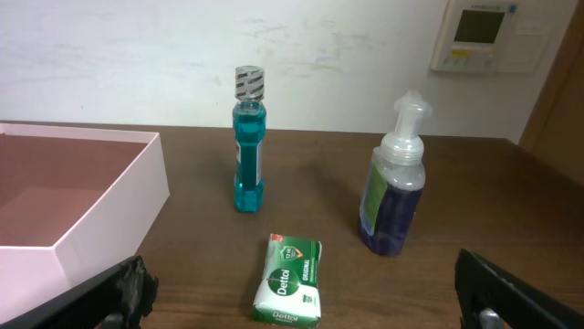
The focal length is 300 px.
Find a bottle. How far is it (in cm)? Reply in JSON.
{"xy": [396, 181], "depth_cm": 29.4}
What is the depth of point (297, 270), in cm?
26.8
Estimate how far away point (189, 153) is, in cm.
51.6
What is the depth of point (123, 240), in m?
0.287
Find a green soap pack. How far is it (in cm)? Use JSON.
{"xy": [286, 302], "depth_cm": 24.2}
